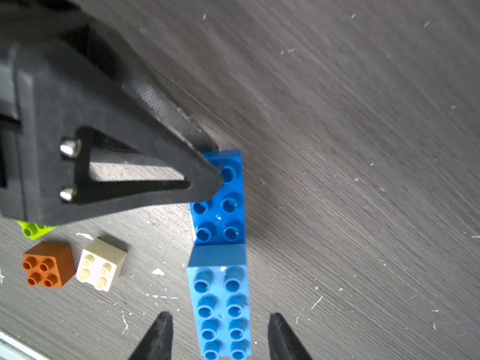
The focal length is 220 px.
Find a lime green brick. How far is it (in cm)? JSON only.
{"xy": [33, 231], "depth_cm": 18.3}
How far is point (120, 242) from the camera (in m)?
0.21
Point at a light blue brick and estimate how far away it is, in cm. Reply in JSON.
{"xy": [217, 264], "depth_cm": 11.3}
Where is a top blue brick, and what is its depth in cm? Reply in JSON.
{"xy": [217, 216], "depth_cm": 12.2}
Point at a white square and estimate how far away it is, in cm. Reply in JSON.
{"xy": [101, 256], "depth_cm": 19.2}
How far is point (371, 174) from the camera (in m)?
0.17
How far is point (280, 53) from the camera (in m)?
0.15
